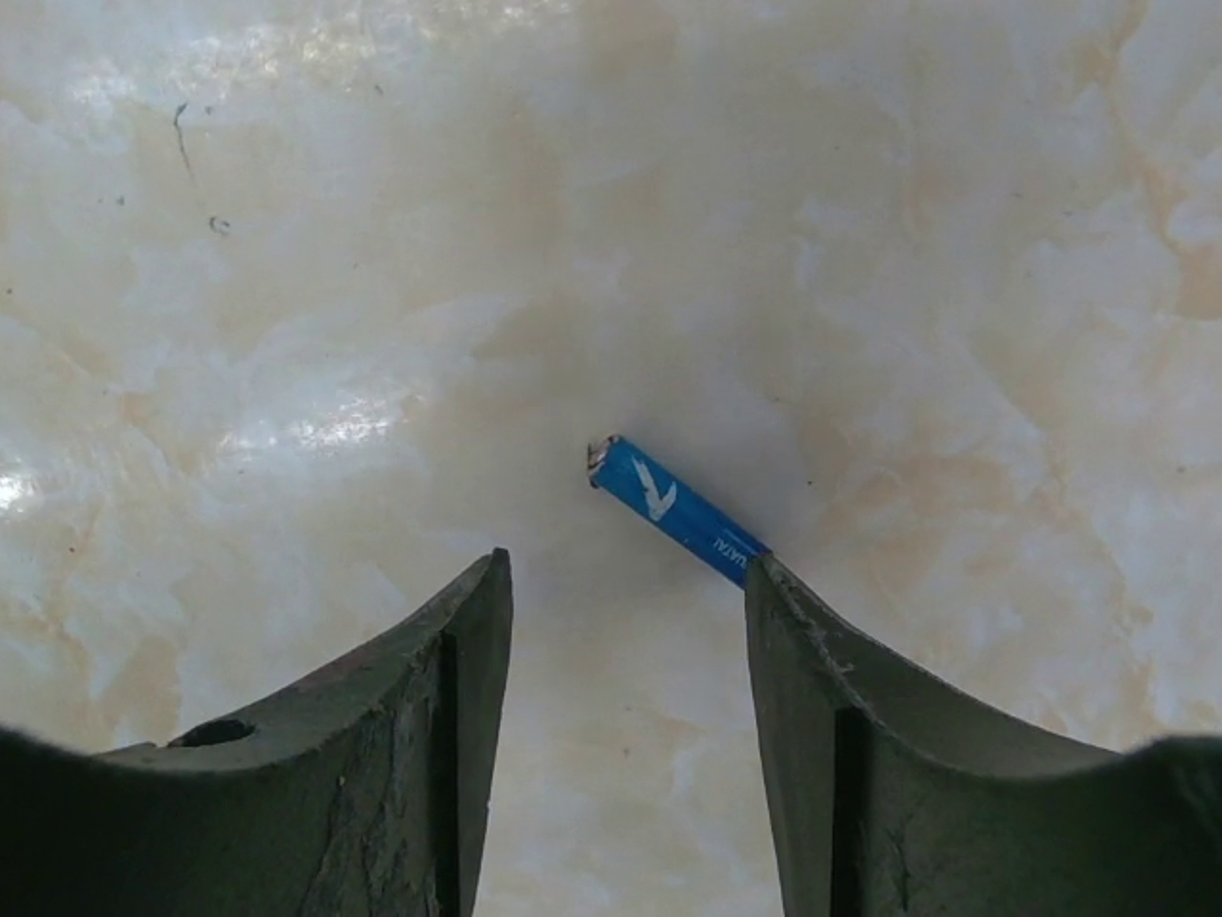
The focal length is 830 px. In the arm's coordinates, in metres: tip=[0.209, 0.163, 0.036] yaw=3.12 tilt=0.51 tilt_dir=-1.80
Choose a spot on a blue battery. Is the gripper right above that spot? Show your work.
Blue battery: pixel (623, 469)
Spot straight below the gripper: (616, 522)
Error right in the image: about 0.002 m
Error up in the image: about 0.013 m
Image right, in the arm's axes = (cos(yaw), sin(yaw)) = (cos(3.12), sin(3.12)) = (-1.000, 0.022)
Image up, in the arm's axes = (-sin(yaw), cos(yaw)) = (-0.022, -1.000)
Move = error right * image right + error up * image up = 0.002 * (-1.000, 0.022) + 0.013 * (-0.022, -1.000) = (-0.002, -0.013) m
Target = tip + move = (0.209, 0.163) + (-0.002, -0.013) = (0.207, 0.150) m
Distance to move = sqrt((-0.002)^2 + (-0.013)^2) = 0.013 m
Lined up (within 0.02 m)? 0.013 < 0.02, so yes
